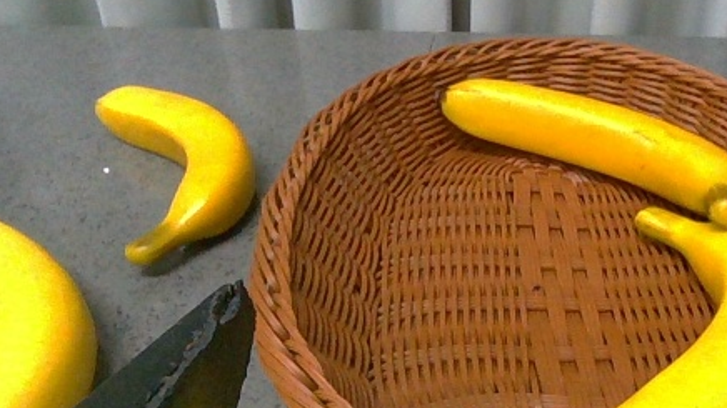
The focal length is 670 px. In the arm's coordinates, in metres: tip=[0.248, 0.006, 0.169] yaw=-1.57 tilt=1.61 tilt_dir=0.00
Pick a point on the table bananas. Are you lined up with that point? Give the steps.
Table bananas: pixel (189, 164)
Spot straight below the gripper: below the image
Error right in the image ≈ -0.156 m
Error up in the image ≈ 0.249 m
Image right, in the arm's axes = (cos(yaw), sin(yaw)) = (cos(-1.57), sin(-1.57)) = (0.001, -1.000)
Image up, in the arm's axes = (-sin(yaw), cos(yaw)) = (1.000, 0.001)
Move = error right × image right + error up × image up = -0.156 × (0.001, -1.000) + 0.249 × (1.000, 0.001) = (0.249, 0.156) m
New position = tip + move = (0.248, 0.006) + (0.249, 0.156) = (0.497, 0.162) m
Distance to move = √(0.249² + 0.156²) = 0.294 m
Lined up (within 0.02 m)? 0.294 ≥ 0.02, so no
